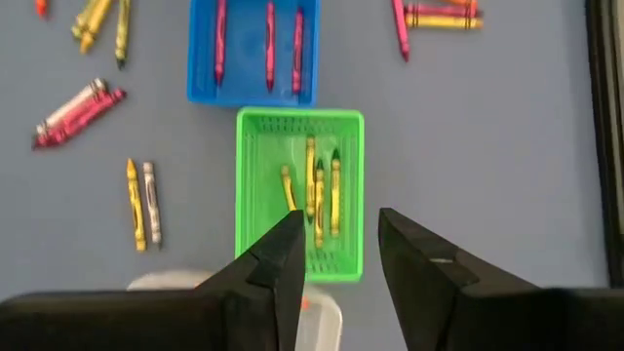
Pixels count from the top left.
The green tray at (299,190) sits 22.5 cm from the gripper's fingertips.
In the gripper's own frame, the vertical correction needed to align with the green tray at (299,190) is 7.7 cm down.
